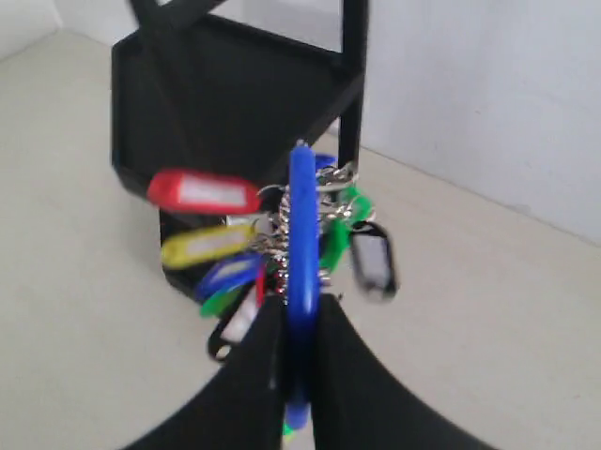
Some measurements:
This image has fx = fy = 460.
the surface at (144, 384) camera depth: 0.417 m.
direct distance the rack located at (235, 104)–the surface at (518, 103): 0.274 m.
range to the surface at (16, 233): 0.534 m.
